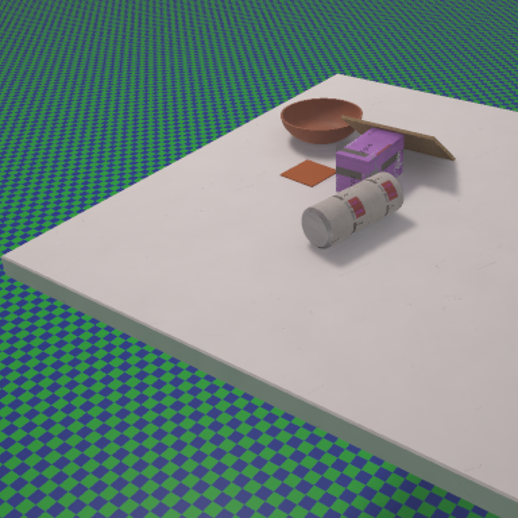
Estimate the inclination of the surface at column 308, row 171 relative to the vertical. About 90 degrees
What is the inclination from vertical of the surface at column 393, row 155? About 0 degrees
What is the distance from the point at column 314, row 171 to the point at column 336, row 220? About 8 in
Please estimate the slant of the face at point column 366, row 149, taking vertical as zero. About 90 degrees
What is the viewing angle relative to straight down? About 57 degrees
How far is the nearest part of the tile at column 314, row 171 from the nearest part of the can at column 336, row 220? About 4 in
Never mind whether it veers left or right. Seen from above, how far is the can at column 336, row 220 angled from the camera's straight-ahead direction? About 52 degrees
